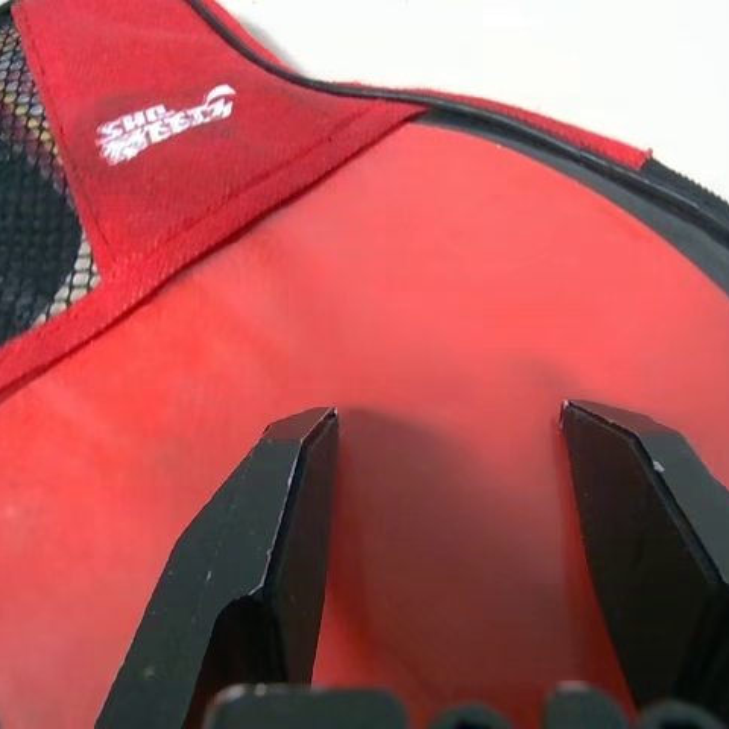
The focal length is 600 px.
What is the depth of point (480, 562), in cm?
9.7
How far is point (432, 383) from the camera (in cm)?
11.4
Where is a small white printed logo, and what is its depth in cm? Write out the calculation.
Location: (128, 135)
Edge pixels: (100, 148), (232, 95)
Apparent size = sqrt((232 - 100)^2 + (148 - 95)^2) = 142 px
True size: about 3.6 cm
Distance from the camera = focal length * true size / apparent size = 600 * 3.6 / 142 = 15.2 cm
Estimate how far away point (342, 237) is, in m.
0.130
